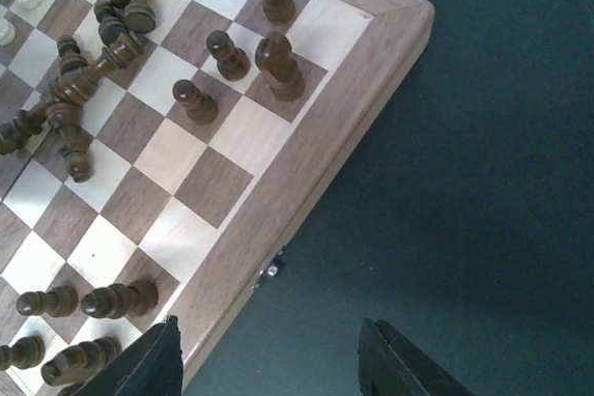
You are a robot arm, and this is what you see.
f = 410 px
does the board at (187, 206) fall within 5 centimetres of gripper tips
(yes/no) no
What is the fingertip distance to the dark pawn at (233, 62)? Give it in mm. 139 millimetres
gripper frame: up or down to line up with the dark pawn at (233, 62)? up
